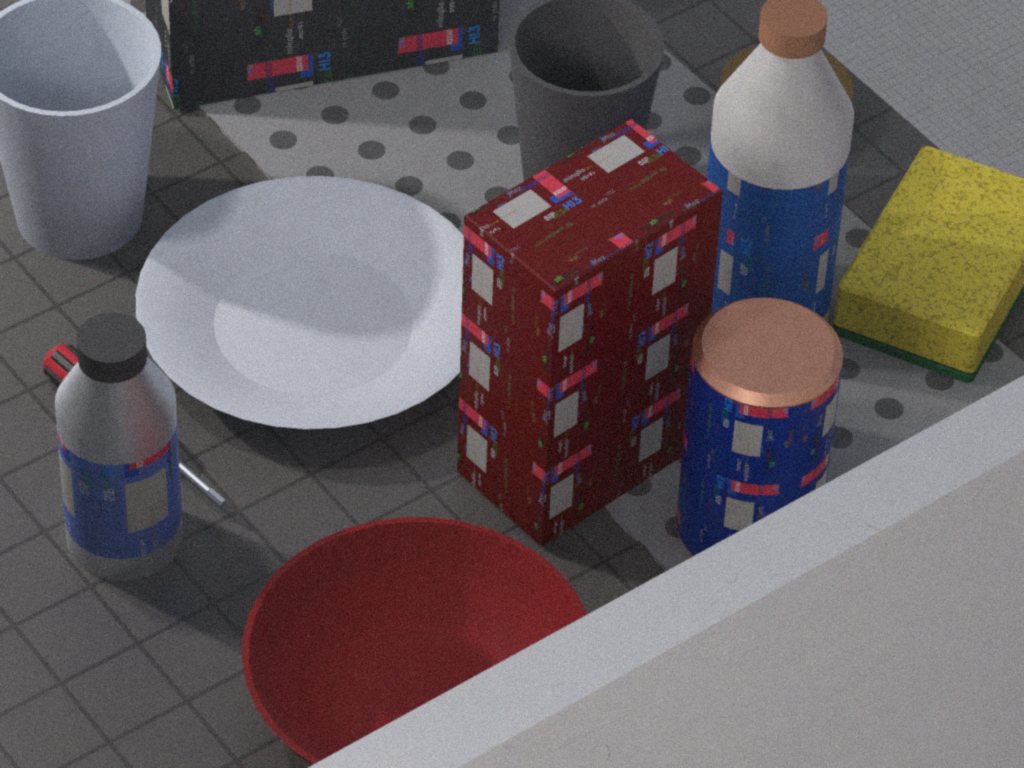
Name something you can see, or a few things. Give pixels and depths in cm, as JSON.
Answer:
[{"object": "can", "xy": [755, 416], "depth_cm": 164.4}, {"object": "bowl", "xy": [391, 624], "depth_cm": 169.8}]

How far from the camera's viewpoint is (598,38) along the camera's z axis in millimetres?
1860

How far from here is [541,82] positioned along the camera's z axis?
1801mm

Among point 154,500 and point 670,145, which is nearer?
point 154,500

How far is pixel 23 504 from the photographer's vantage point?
174.9cm

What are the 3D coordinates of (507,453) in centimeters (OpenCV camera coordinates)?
(-0.2, 3.1, 171.8)

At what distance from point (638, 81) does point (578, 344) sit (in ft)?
0.652

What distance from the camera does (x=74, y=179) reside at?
71.20 inches

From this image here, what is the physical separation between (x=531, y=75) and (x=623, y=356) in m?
0.183

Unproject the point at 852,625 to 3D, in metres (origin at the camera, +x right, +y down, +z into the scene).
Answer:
(0.087, 0.062, 0.974)

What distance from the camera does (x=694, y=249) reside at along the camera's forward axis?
1.673 metres

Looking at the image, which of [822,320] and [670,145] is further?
[670,145]

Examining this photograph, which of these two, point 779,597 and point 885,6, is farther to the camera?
point 885,6

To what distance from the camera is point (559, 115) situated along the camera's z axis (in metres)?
1.811

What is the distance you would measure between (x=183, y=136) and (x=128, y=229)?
0.081m

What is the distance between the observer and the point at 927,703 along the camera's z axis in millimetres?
1028

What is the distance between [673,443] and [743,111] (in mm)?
158

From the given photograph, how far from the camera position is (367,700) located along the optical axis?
1.671 metres
